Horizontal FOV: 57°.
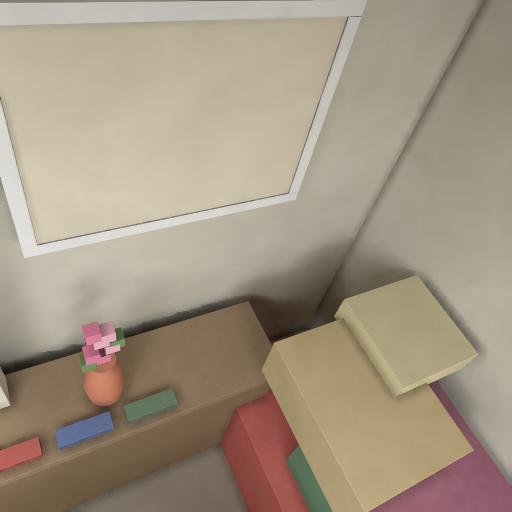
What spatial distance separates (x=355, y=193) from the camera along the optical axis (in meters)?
1.937

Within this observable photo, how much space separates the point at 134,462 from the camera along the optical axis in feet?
6.563

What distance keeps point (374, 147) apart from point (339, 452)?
106.6 cm

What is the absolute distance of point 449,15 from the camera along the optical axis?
1397mm

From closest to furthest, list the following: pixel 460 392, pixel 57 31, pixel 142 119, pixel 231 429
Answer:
pixel 57 31
pixel 142 119
pixel 460 392
pixel 231 429

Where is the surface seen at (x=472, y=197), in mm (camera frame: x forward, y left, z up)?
(1607, -739, 200)

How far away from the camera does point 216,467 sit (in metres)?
2.338

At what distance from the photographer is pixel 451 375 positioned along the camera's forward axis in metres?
1.890

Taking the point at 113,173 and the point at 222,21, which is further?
the point at 113,173

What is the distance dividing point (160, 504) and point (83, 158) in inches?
68.82

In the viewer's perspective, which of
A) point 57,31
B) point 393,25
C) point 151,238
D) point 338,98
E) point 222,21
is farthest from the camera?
point 151,238

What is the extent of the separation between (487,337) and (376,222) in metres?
0.660

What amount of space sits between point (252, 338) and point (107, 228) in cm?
84.9

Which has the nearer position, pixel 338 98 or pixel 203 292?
pixel 338 98

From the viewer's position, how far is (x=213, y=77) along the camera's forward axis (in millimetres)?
1118

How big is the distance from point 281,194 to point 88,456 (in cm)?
116.2

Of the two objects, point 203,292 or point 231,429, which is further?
point 231,429

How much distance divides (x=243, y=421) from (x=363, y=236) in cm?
98.4

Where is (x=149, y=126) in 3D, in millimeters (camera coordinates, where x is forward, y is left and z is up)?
(1145, 259, 315)

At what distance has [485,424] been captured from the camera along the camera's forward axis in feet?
5.875

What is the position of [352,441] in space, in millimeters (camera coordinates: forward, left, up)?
(1468, -301, -579)

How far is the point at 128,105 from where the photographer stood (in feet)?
3.525

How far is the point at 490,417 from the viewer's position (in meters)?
1.761
